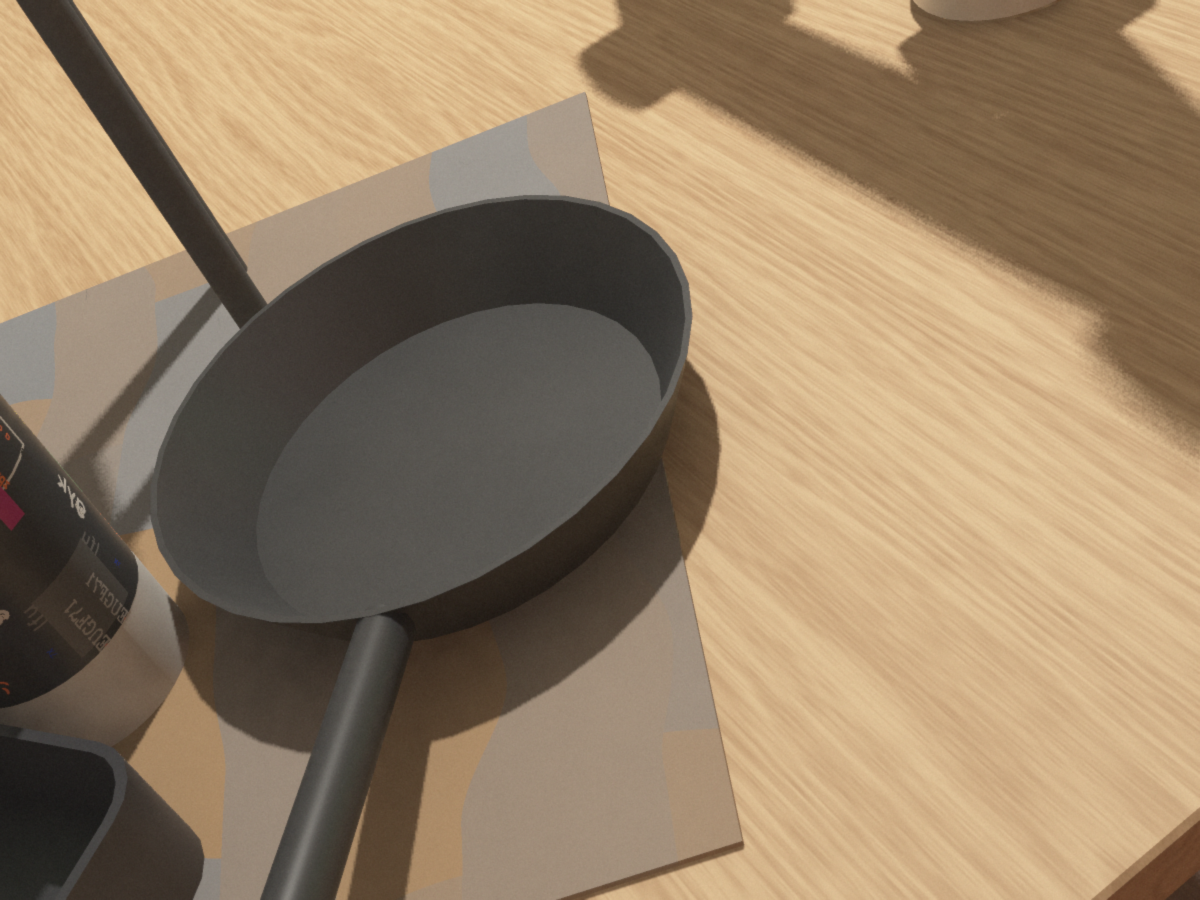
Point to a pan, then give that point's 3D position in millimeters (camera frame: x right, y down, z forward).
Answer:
(421, 454), at (-76, 2, 723)

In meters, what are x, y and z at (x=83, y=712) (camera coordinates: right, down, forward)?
(-0.201, 0.102, 0.658)

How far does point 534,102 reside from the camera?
2.970 ft

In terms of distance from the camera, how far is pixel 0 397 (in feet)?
2.05

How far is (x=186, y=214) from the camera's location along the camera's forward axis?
77.6cm

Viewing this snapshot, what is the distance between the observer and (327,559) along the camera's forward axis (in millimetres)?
697

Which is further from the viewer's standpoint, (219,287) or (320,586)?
(219,287)

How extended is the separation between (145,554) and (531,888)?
11.18 inches

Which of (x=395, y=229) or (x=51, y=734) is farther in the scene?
(x=395, y=229)

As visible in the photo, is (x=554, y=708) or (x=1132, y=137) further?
(x=1132, y=137)

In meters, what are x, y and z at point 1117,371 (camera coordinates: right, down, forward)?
(0.190, -0.029, 0.621)

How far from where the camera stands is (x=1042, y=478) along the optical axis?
0.60 metres

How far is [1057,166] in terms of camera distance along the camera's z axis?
0.71m

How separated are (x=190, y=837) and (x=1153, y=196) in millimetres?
447

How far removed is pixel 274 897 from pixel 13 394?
0.47m

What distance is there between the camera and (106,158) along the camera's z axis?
1046 mm

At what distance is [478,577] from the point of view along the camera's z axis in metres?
0.60

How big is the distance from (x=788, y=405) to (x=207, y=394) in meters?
0.26
